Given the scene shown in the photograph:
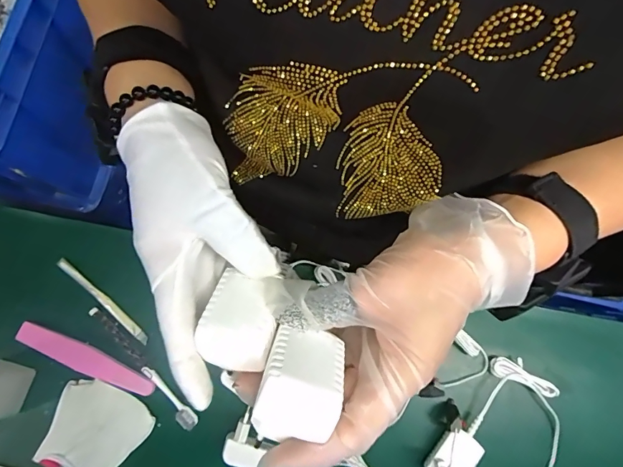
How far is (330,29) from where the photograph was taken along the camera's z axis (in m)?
0.169

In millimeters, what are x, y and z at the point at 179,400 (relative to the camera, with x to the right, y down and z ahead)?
(-155, 197, 458)

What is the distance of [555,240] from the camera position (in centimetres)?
24.2

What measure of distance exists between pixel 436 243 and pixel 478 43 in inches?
3.86

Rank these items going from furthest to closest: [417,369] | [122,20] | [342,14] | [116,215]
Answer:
[116,215], [122,20], [417,369], [342,14]

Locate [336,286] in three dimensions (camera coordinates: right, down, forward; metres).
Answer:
(0.013, 0.028, 0.215)

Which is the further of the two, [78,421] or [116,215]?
[116,215]

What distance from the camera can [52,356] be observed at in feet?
1.485

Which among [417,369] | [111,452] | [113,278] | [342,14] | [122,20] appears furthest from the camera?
[113,278]

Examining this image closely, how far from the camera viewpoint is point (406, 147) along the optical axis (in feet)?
0.710

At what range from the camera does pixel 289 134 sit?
0.258 m

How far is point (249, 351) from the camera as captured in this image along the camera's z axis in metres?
0.204

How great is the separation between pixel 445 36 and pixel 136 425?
1.582 feet

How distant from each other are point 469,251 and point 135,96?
20.3 cm

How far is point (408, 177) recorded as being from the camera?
23.4 centimetres

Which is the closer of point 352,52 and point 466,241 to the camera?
point 352,52

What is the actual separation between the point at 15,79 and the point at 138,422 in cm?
42.5

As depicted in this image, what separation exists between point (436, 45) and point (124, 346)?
0.463 m

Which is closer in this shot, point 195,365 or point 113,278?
point 195,365

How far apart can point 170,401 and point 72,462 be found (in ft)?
0.371

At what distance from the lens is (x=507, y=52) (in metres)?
0.151

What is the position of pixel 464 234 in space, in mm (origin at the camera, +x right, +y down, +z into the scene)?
(80, 1, 217)

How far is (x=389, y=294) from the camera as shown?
0.201m
